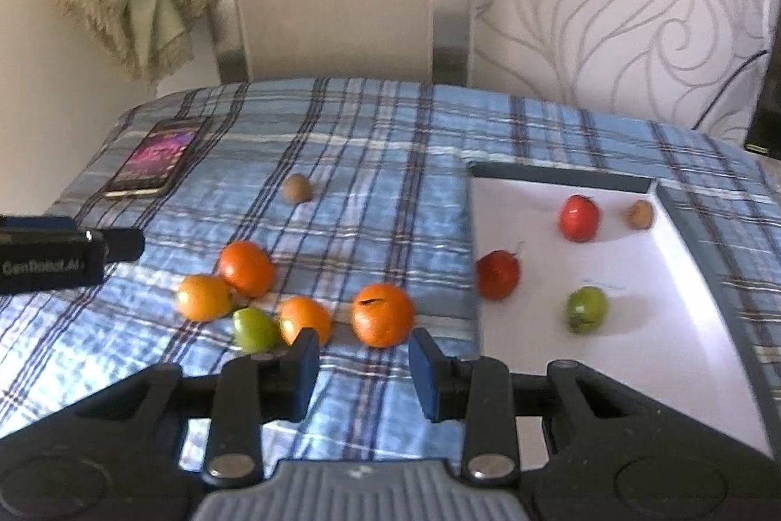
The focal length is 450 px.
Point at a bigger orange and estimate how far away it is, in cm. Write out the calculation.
Pixel: (383, 311)
Edge pixels: (382, 283), (382, 348)
Apparent size = 348 − 283 = 65 px
True size ≈ 3.8 cm
Distance from the camera = focal length × true size ÷ apparent size = 450 × 3.8 ÷ 65 = 26.3 cm
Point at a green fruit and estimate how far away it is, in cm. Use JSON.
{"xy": [586, 309], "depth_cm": 23.6}
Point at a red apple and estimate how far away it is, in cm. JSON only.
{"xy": [579, 220], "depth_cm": 30.2}
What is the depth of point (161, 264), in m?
0.322
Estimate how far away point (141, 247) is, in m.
0.216
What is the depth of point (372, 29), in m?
0.568
